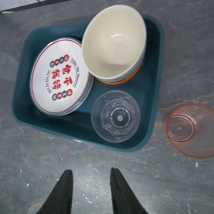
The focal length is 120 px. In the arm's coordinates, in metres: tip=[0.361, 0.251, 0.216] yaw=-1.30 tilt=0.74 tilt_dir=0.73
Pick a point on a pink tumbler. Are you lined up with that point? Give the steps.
Pink tumbler: at (197, 129)
Going straight down, the gripper lands at: (116, 148)
Offset right in the picture ≈ 0.148 m
Offset up in the picture ≈ 0.032 m
Picture right, in the arm's axes = (cos(yaw), sin(yaw)) = (cos(-1.30), sin(-1.30)) = (0.267, -0.964)
Picture up, in the arm's axes = (-sin(yaw), cos(yaw)) = (0.964, 0.267)
Move = offset right × picture right + offset up × picture up = 0.148 × (0.267, -0.964) + 0.032 × (0.964, 0.267) = (0.070, -0.134) m
Goal = tip + move = (0.361, 0.251) + (0.070, -0.134) = (0.431, 0.117) m
Distance to move = √(0.070² + (-0.134)²) = 0.151 m
Lined up (within 0.02 m)? 0.151 ≥ 0.02, so no
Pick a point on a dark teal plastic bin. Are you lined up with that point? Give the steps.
Dark teal plastic bin: at (87, 140)
Going straight down, the gripper lands at: (116, 148)
Offset right in the picture ≈ -0.058 m
Offset up in the picture ≈ 0.011 m
Picture right, in the arm's axes = (cos(yaw), sin(yaw)) = (cos(-1.30), sin(-1.30)) = (0.267, -0.964)
Picture up, in the arm's axes = (-sin(yaw), cos(yaw)) = (0.964, 0.267)
Move = offset right × picture right + offset up × picture up = -0.058 × (0.267, -0.964) + 0.011 × (0.964, 0.267) = (-0.005, 0.059) m
Goal = tip + move = (0.361, 0.251) + (-0.005, 0.059) = (0.356, 0.310) m
Distance to move = √((-0.005)² + 0.059²) = 0.059 m
Lined up (within 0.02 m)? 0.059 ≥ 0.02, so no
